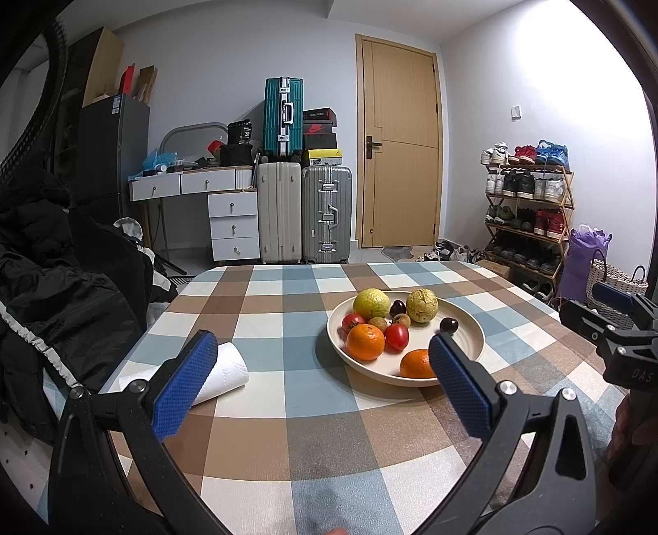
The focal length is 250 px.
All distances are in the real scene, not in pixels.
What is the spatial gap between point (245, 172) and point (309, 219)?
0.548 metres

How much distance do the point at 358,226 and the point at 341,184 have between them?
742 mm

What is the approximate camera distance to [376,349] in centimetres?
25.0

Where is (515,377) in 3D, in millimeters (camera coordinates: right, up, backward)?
(222, -135, -202)

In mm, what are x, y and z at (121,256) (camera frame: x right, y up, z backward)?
(-516, 7, -502)

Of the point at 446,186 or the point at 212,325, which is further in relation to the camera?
the point at 446,186

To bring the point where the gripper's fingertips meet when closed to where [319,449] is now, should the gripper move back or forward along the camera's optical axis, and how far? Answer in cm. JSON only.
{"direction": "forward", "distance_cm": 2.6}

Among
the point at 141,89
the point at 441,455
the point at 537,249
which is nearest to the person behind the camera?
the point at 441,455

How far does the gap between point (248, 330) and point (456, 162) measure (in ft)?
8.632

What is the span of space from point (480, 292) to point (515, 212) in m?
1.474

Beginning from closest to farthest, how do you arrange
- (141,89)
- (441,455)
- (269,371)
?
(441,455), (269,371), (141,89)

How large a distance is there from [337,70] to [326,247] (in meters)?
1.656

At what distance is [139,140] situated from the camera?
1.524 meters

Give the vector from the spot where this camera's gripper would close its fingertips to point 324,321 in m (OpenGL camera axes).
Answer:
(0.004, -0.052, -0.219)

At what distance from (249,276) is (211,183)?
4.300 feet

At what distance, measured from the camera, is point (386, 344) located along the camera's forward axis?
0.287 metres

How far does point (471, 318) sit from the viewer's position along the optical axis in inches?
11.43

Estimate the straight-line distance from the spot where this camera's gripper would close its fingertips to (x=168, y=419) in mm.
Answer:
90

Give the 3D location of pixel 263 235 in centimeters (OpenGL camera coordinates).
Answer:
(-40.2, 16.3, -171.1)

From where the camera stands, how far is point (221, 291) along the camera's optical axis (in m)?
0.429

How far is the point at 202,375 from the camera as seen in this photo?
0.083 meters

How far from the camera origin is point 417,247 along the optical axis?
98.59 inches

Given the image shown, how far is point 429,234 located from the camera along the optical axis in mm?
2555

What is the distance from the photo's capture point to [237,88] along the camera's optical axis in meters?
1.750

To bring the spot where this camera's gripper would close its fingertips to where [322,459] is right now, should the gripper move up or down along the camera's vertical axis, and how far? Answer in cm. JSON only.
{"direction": "down", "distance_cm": 11.6}

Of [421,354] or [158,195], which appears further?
[158,195]

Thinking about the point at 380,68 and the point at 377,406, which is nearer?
the point at 377,406
